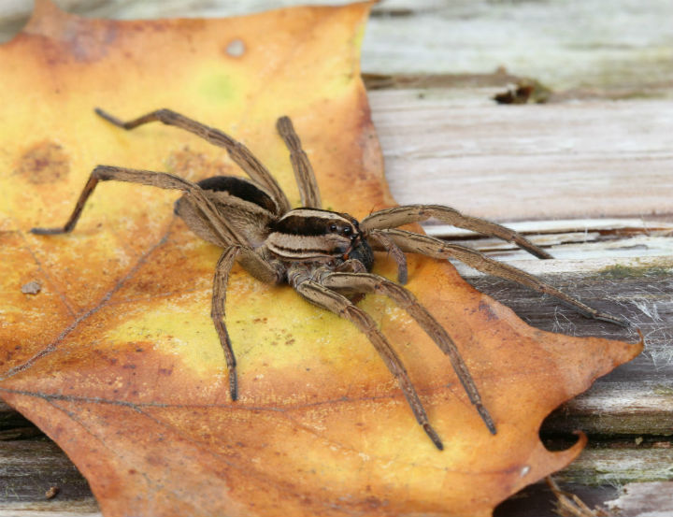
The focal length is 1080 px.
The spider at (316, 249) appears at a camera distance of 124 millimetres.
